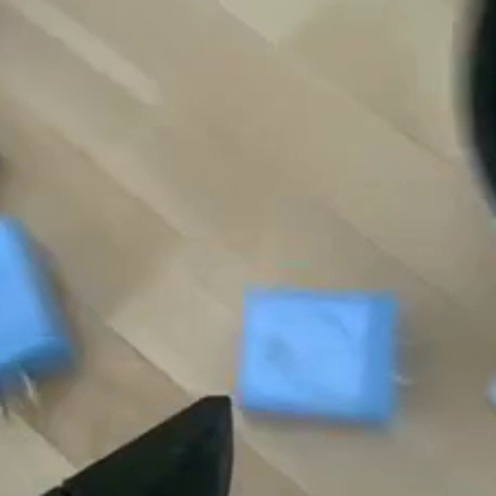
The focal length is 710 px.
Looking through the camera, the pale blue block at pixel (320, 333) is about 25.4 centimetres away.
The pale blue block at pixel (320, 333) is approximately 5.5 centimetres in width.
